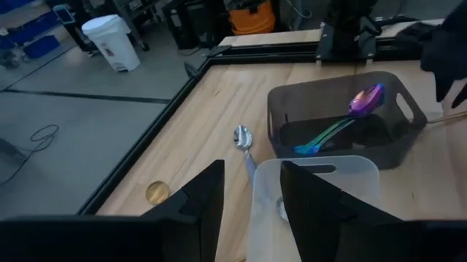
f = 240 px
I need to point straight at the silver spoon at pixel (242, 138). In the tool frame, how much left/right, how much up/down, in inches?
0.1 in right; 4.1 in down.
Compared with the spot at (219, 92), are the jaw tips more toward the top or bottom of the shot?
Bottom.
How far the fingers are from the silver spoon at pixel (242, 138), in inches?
12.9 in.
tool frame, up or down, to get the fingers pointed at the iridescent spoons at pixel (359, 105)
Down.
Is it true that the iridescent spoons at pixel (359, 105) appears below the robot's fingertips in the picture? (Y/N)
N.
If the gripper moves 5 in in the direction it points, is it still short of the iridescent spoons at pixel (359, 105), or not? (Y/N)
Y.
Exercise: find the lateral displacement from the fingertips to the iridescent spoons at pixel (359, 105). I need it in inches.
7.2 in right.
